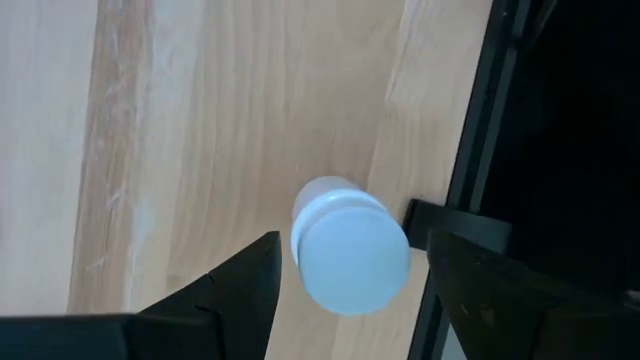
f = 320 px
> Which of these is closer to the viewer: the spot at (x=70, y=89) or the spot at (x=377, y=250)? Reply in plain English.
The spot at (x=377, y=250) sits closer.
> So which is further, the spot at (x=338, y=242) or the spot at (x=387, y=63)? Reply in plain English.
The spot at (x=387, y=63), it's more distant.
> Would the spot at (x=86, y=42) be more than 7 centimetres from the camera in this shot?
yes
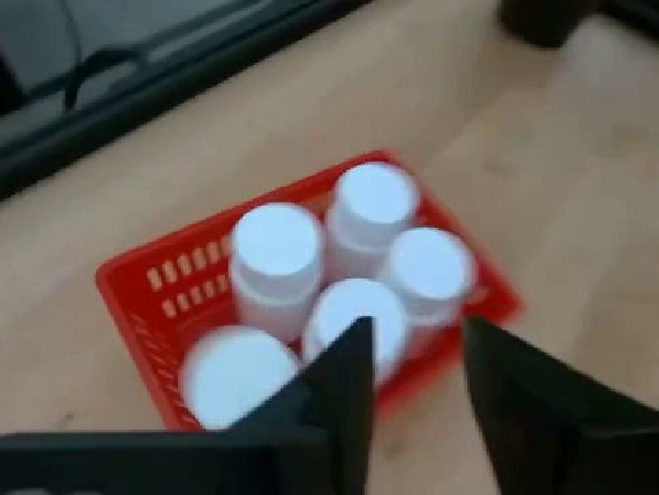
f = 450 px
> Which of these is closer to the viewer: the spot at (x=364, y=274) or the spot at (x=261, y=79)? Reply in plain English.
The spot at (x=364, y=274) sits closer.
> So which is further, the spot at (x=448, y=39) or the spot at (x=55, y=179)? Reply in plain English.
The spot at (x=448, y=39), it's more distant.
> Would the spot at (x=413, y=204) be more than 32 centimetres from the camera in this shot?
no
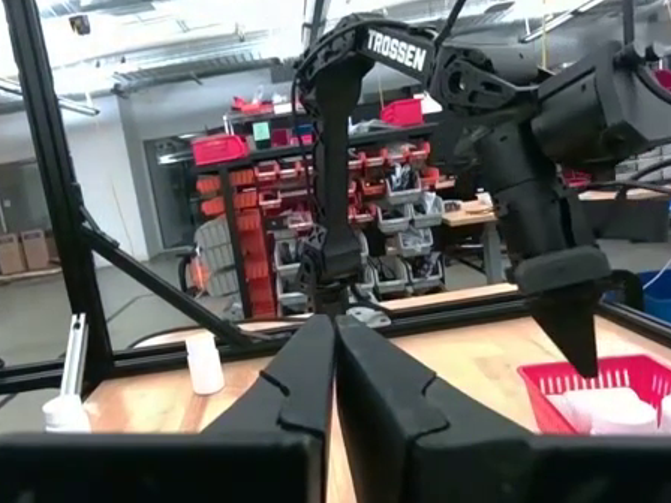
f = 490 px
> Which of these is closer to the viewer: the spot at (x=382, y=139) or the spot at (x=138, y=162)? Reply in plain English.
The spot at (x=382, y=139) sits closer.
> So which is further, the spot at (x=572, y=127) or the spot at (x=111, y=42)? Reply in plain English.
The spot at (x=111, y=42), it's more distant.
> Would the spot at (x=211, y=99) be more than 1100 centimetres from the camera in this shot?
no
